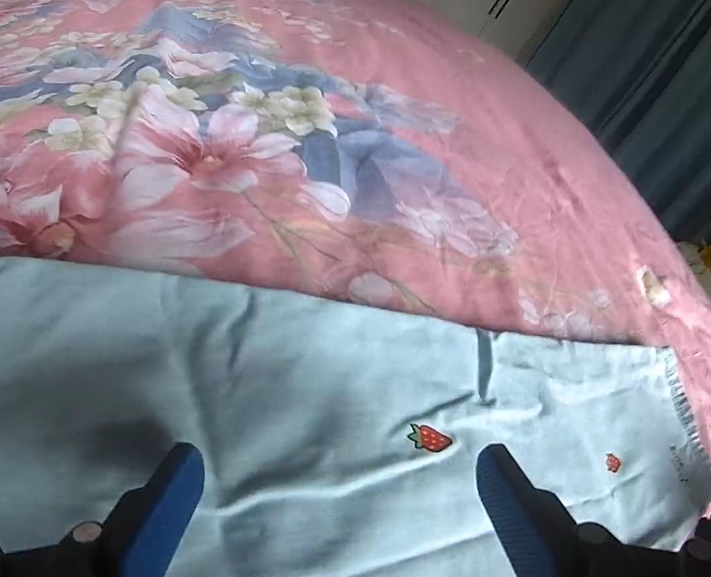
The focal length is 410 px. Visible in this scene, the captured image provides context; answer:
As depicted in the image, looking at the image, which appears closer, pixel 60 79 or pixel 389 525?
pixel 389 525

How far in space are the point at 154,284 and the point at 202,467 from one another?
0.080 m

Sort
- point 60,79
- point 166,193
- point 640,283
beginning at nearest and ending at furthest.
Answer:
point 166,193
point 60,79
point 640,283

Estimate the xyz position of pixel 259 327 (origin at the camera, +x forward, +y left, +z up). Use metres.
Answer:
(0.162, 0.039, -0.015)

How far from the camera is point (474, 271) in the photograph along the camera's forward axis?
264mm

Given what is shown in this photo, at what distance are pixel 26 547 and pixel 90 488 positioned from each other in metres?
0.033

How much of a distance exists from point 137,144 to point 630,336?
16.26 inches

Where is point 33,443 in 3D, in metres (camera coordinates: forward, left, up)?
(0.099, 0.109, -0.048)

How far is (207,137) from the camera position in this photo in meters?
0.242

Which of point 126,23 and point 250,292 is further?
point 126,23

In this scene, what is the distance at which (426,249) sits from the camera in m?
0.256

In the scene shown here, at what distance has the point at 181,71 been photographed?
0.916 feet

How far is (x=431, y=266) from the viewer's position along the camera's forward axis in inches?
9.77

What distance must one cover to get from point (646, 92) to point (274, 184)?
2407 millimetres

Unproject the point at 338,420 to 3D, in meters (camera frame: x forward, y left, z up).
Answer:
(0.152, 0.007, -0.050)

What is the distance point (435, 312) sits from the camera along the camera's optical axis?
0.227 meters

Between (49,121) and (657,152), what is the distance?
237.3 centimetres

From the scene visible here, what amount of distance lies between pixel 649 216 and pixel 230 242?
2.316 ft

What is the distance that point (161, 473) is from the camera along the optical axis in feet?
0.278

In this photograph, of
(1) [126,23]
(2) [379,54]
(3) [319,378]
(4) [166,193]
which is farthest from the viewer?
(2) [379,54]

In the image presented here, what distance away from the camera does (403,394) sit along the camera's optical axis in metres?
0.172

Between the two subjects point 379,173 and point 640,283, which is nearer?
point 379,173

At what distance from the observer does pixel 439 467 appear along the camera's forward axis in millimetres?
156
